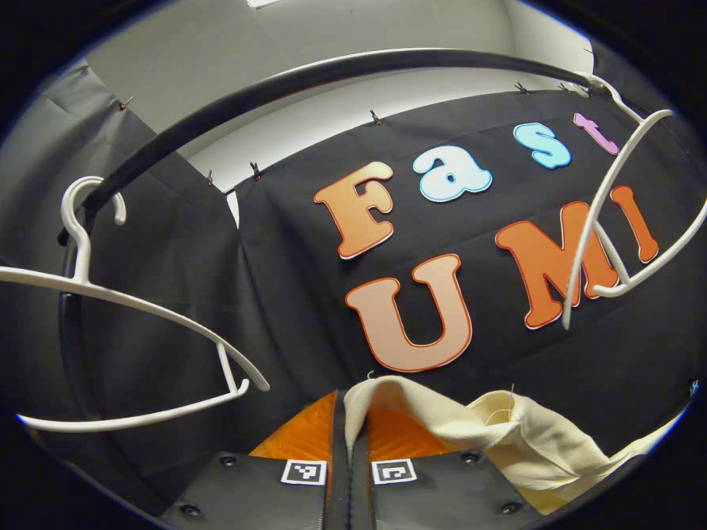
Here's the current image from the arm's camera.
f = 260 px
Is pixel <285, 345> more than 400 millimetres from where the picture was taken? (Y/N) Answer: Y
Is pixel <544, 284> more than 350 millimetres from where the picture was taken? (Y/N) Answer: Y
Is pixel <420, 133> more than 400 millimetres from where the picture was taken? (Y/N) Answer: Y
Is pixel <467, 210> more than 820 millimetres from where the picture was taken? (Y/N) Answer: N
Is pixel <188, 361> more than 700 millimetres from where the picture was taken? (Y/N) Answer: N
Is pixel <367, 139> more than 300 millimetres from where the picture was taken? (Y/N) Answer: Y
